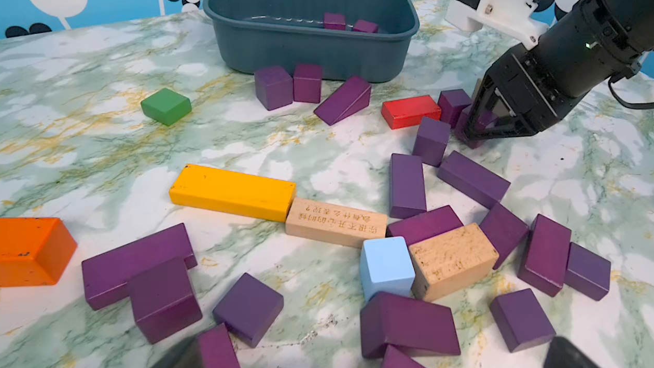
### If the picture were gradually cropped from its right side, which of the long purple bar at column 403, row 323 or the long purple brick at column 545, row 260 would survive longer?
the long purple bar

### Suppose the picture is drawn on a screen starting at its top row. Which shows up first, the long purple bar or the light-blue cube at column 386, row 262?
the light-blue cube

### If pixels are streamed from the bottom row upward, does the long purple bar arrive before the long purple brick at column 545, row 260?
yes

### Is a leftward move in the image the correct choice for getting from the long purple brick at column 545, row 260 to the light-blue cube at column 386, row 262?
yes

